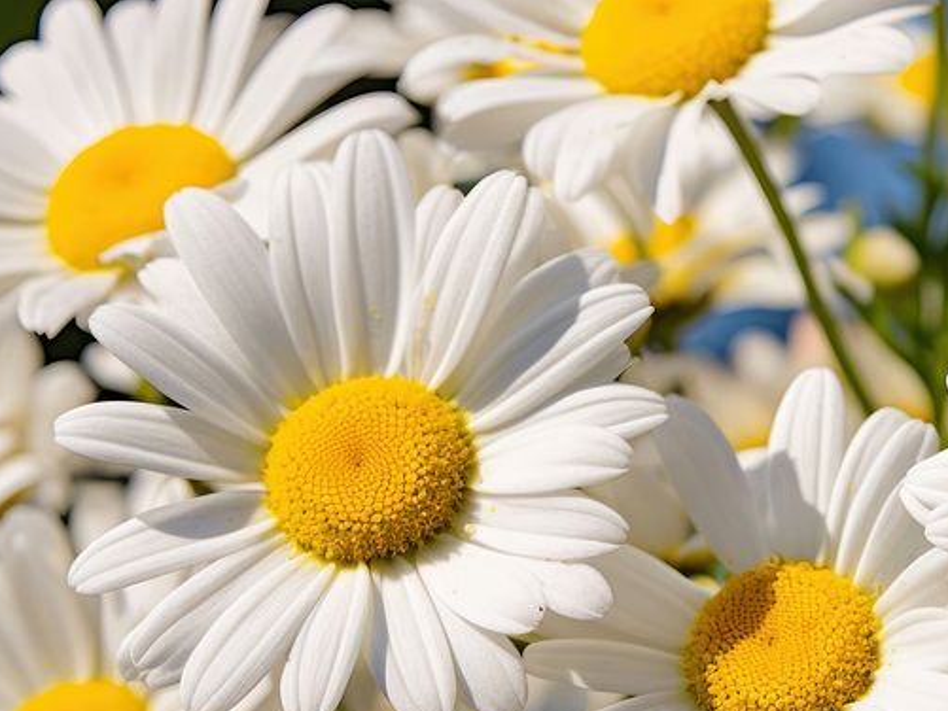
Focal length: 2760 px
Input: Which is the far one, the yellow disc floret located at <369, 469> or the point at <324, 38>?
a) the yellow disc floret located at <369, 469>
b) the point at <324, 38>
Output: b) the point at <324, 38>
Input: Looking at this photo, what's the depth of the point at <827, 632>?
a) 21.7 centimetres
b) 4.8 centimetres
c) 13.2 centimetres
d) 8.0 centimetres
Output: a) 21.7 centimetres
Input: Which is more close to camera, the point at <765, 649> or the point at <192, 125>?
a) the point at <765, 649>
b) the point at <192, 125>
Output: a) the point at <765, 649>
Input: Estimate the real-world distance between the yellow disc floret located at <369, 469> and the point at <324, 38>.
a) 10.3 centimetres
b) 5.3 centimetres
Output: b) 5.3 centimetres
